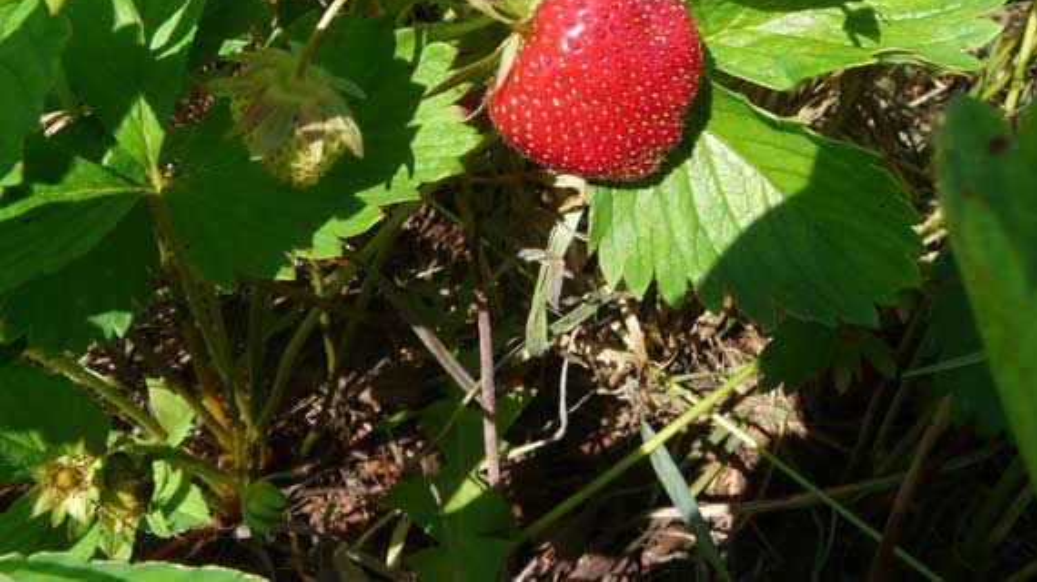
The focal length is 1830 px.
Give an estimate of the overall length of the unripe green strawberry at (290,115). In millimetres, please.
21
